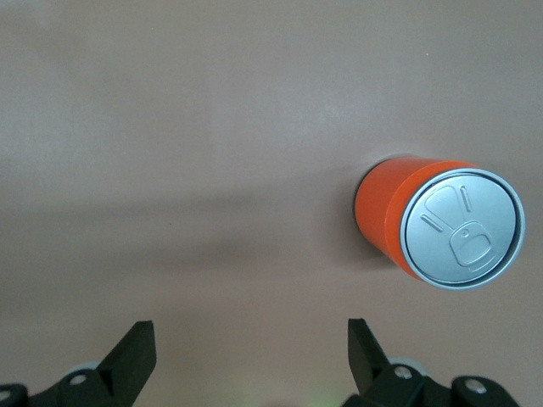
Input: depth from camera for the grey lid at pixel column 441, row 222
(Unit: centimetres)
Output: The camera is 42.9 cm from the grey lid at pixel column 441, row 222.
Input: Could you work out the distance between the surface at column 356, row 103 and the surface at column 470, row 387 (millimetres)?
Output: roughly 560 mm
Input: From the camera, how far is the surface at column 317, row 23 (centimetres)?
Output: Estimated at 56.9 cm.
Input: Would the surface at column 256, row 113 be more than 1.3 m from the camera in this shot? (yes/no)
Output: No.
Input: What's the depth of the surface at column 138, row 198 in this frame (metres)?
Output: About 0.622 m.
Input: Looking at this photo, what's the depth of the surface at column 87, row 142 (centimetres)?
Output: Its depth is about 60.3 cm.
